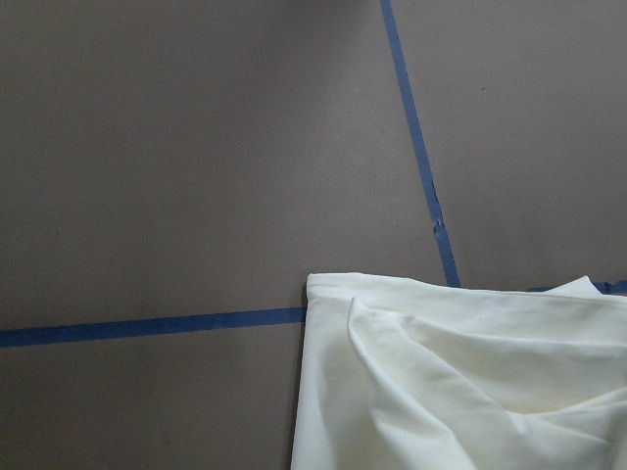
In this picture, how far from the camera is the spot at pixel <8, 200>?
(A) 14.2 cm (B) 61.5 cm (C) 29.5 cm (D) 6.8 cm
(C) 29.5 cm
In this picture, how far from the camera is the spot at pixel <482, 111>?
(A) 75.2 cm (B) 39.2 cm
(B) 39.2 cm
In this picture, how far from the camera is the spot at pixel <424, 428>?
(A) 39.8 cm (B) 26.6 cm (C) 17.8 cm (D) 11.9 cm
(B) 26.6 cm
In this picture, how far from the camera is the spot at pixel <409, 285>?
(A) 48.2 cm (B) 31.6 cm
(B) 31.6 cm
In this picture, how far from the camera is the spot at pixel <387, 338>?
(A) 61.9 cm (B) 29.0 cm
(B) 29.0 cm
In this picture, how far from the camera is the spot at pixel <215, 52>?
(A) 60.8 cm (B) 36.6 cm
(B) 36.6 cm
